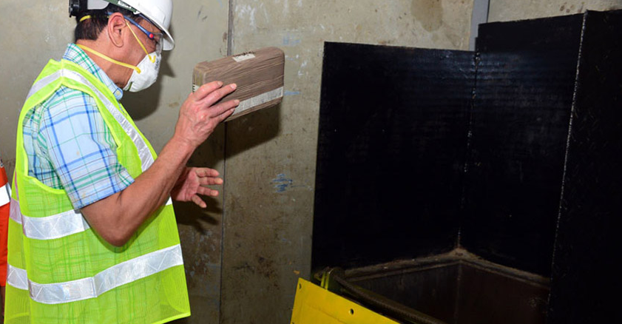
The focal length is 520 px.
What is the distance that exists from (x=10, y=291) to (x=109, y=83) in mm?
566

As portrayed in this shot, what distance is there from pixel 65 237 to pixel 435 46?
1.62 meters

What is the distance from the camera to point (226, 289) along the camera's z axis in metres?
2.01

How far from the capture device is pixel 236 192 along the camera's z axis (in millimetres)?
1957

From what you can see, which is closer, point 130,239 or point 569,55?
point 130,239

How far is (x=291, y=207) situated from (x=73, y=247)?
1035mm

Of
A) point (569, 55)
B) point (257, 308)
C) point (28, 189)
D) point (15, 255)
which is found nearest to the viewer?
point (28, 189)

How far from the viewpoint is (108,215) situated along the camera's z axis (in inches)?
40.0

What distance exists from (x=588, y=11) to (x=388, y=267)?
1164 mm

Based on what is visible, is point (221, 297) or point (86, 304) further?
point (221, 297)

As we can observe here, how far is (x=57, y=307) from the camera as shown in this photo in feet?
3.66

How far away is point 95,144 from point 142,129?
2.72 ft

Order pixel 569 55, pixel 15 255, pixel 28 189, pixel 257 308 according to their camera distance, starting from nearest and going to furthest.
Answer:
pixel 28 189
pixel 15 255
pixel 569 55
pixel 257 308

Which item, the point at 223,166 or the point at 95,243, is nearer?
the point at 95,243

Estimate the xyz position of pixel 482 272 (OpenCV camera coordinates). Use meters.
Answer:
(0.69, 0.44, 2.09)

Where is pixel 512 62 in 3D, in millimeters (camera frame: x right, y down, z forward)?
(739, -364, 1905)

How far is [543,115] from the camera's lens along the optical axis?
6.05ft

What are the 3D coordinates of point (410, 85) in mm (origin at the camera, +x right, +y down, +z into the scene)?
(356, -275, 1870)

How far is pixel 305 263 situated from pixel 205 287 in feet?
1.33

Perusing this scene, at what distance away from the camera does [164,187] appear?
1.07 m

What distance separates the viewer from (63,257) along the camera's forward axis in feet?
3.60

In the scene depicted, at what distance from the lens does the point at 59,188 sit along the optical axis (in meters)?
1.10

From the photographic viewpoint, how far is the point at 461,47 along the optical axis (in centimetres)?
219
